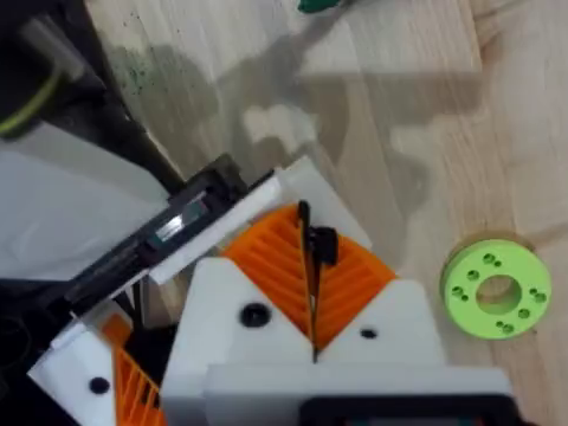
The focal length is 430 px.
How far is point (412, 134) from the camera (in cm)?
35.6
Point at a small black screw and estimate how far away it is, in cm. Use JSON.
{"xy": [255, 314], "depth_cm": 14.3}
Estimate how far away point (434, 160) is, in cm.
36.0
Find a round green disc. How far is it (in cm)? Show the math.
Position in the image: (498, 318)
Edge pixels: (448, 313), (543, 265)
Size in pixels = sqrt((543 - 448)^2 + (313 - 265)^2) = 106 px
Physical size: about 8.7 cm
Distance = focal length * physical size / size in pixels = 430 * 8.7 / 106 = 35.3 cm
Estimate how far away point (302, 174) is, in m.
0.200
